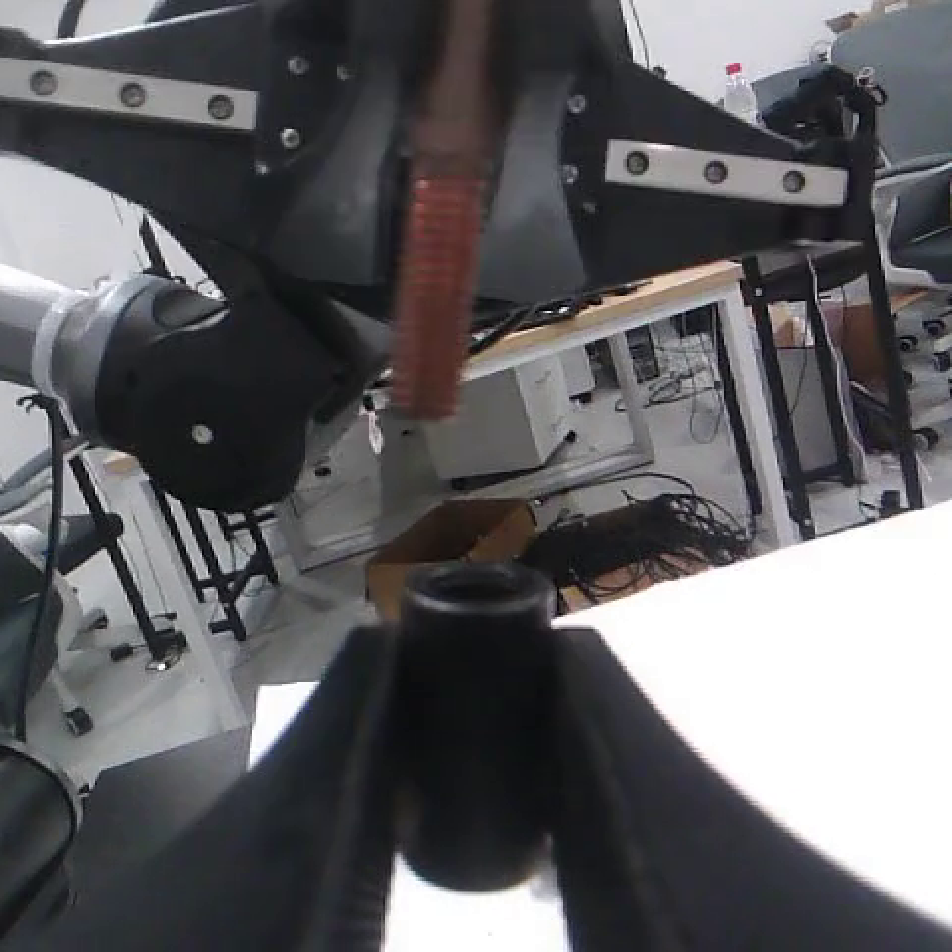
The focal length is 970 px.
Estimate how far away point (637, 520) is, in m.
2.147
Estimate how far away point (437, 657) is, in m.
0.107
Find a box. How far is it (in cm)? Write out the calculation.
Location: (465, 530)
Edges: (368, 587), (529, 506)
Size in pixels = sqrt((529 - 368)**2 + (587 - 506)**2) = 180 px
Physical size ~ 42.1 cm
Distance = focal length * physical size / size in pixels = 970 * 42.1 / 180 = 226.9 cm
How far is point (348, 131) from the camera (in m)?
0.158
